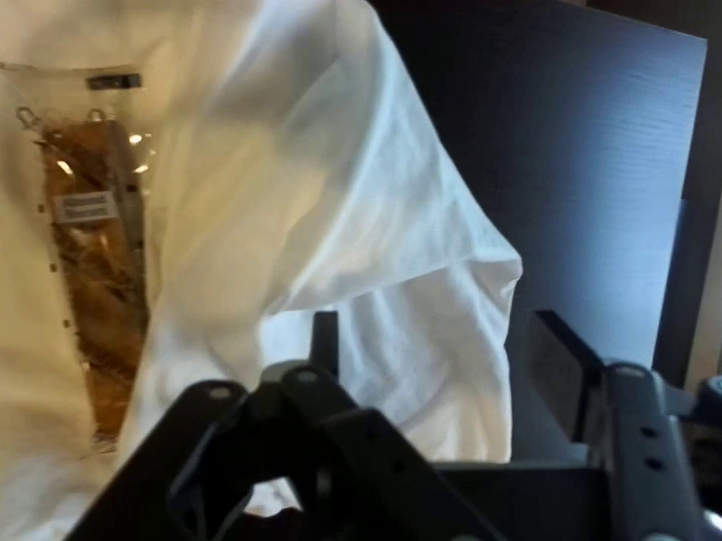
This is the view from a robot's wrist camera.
Question: If I'm looking through this camera, how far away is the brown sachet @ (96, 264)?
Answer: 207mm

Question: Tell me whether pixel (641, 443) is closer to the camera than pixel (170, 399). Yes or no?
Answer: Yes

Question: pixel (108, 118) or pixel (439, 335) nearer to camera
Answer: Pixel (108, 118)

Question: the depth at pixel (86, 388)?
Answer: 215mm

Question: how far away is pixel (68, 364) from the camera in this shot
Answer: 223mm

Question: Estimate the camera's range to pixel (34, 502).
Answer: 215mm

Question: Tell me how far it is between pixel (108, 118) and the brown sachet @ (96, 264).
Answer: 56mm

Question: If I drew a straight line from pixel (641, 443) to pixel (170, 399), how long would it be?
Answer: 164mm

